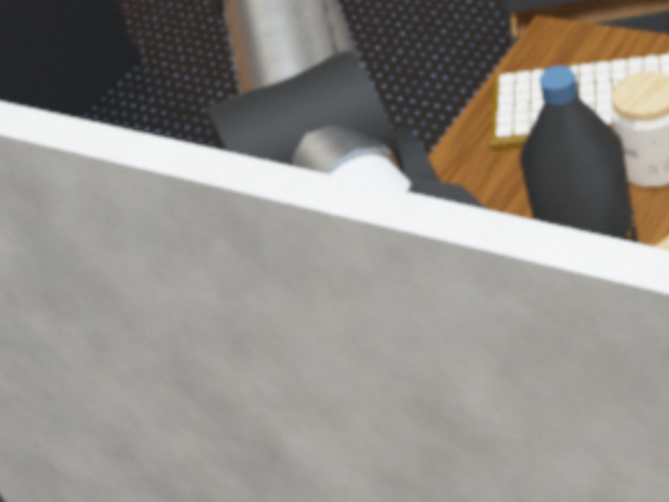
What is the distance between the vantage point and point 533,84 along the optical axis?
4.974 feet

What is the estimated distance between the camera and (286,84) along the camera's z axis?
987mm

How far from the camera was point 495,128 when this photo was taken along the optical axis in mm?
1480

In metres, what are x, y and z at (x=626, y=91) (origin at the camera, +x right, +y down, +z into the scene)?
(0.300, -0.164, 1.323)

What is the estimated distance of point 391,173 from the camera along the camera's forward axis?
942mm

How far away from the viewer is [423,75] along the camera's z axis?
116.01 inches

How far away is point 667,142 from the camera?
1.316 m

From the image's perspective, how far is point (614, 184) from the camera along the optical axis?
1063mm

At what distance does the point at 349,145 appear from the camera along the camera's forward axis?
3.116 ft

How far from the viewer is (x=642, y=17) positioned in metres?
2.589
